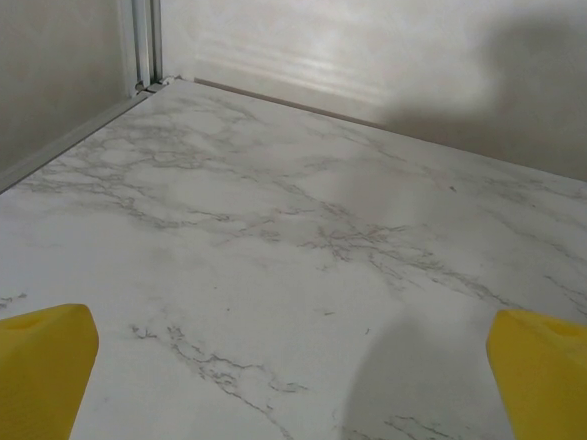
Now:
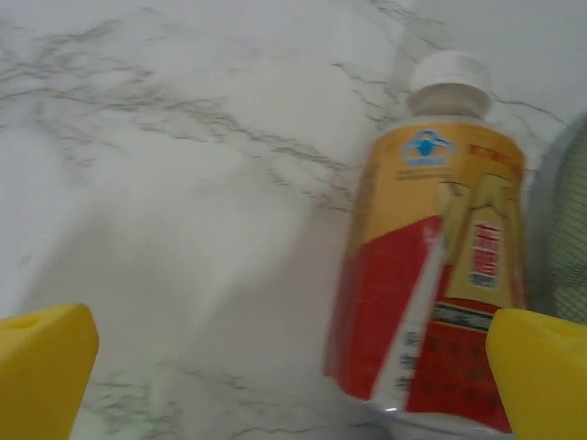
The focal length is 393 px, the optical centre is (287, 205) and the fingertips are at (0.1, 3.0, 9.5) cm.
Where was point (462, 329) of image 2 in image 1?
out of view
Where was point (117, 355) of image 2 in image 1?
[435, 410]
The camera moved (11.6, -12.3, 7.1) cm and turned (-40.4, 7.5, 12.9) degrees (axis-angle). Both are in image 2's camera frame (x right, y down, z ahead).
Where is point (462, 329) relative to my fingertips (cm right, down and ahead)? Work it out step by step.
Match in image 1: out of view, so can't triangulate
Depth ~ 11.1 cm
Right of the camera = (x - centre x) * depth / focal length = (462 - 287) * 11.1 / 393 = 4.9 cm
Down from the camera = (y - centre y) * depth / focal length = (329 - 205) * 11.1 / 393 = 3.5 cm
From the fingertips = (right, down, depth) - fingertips = (4.9, 3.5, 11.1) - (0.1, 3.0, 9.5) = (4.8, 0.5, 1.6) cm
Between the fingers? maybe
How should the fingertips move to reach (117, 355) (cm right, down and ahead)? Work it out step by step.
Match in image 1: (435, 410)
Lens distortion: small
Corrected for the turn = (435, 410) rotated by (40.4, -7.5, -12.9) degrees = (377, 87)
Shift in y = 87 - 355 = -268 px
Pixels from centre = 87 - 205 = -118 px
Depth = (focal length * move down - pixels from centre * move ahead) / shift = (393 * (-12.3) - (-118) * 7.1) / (-268) = (-4833.9 - (-837.8)) / (-268) = -3996.1 / (-268) = 14.9 cm
Right of the camera = (x - centre x) * depth / focal length = (117 - 287) * 14.9 / 393 = -6.4 cm
Down from the camera = (y - centre y) * depth / focal length = (355 - 205) * 14.9 / 393 = 5.7 cm
From the fingertips = (right, down, depth) - fingertips = (-6.4, 5.7, 14.9) - (0.1, 3.0, 9.5) = (-6.5, 2.7, 5.4) cm
Between the fingers? no
